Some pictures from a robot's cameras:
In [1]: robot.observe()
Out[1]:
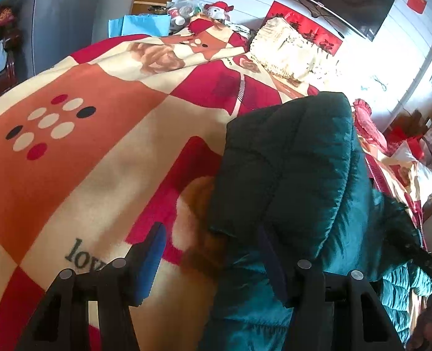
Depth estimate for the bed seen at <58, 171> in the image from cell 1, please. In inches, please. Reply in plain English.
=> Depth: 6.2 in.
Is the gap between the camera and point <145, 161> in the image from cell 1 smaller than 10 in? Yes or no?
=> Yes.
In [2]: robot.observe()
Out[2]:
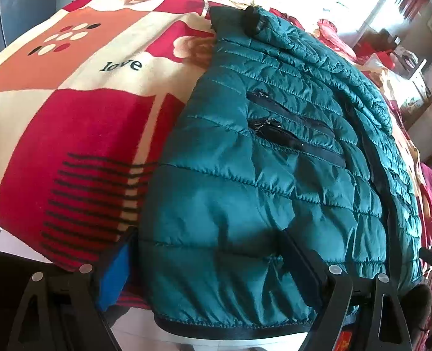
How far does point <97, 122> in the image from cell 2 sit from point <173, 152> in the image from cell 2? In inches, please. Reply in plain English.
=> Approximately 3.5 in.
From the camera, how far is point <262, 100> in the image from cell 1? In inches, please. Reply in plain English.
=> That's 17.4 in.
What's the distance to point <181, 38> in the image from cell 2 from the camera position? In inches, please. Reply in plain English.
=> Point <181, 38> in the image from cell 2 sits about 9.8 in away.
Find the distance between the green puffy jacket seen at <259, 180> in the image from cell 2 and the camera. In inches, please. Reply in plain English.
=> Roughly 4.7 in.
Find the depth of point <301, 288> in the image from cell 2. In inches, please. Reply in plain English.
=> Approximately 2.9 in.
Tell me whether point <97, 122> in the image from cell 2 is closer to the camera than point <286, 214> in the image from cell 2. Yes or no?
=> No.
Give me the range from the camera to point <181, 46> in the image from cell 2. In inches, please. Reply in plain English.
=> Its depth is about 9.3 in.
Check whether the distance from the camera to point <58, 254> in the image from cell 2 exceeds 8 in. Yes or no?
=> No.
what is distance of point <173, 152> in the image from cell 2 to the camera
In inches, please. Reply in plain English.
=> 4.4 in.
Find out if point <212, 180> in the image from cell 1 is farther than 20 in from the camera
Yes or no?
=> No.
